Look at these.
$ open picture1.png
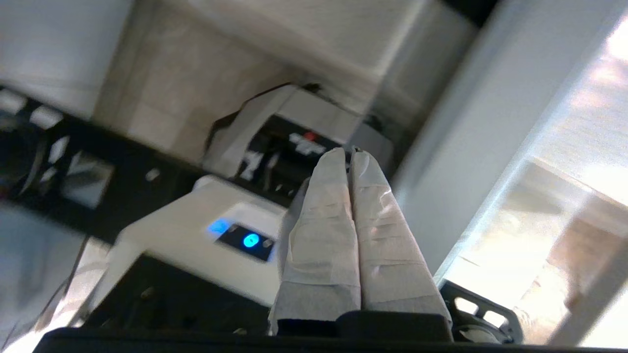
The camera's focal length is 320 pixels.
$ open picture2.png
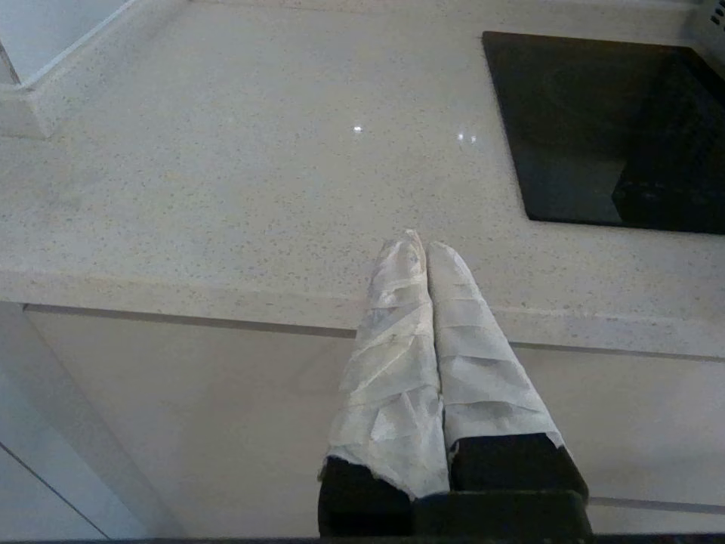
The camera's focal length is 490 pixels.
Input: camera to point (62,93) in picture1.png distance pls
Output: I'd estimate 37 inches.
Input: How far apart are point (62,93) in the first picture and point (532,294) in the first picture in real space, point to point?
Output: Close to 71 inches.
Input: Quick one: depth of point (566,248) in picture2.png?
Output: Somewhere near 15 inches.
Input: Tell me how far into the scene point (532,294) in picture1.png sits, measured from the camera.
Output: I'd say 50 inches.
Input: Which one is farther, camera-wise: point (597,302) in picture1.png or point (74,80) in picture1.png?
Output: Farther: point (74,80) in picture1.png
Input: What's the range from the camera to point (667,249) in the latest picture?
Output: It's 15 inches away.
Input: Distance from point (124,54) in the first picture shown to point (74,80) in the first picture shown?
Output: Roughly 8 inches.
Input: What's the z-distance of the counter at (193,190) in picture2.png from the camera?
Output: That's 17 inches.
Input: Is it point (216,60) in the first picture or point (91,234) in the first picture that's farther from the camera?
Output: Point (216,60) in the first picture sits farther back.
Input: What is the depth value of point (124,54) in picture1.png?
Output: Looks like 43 inches.
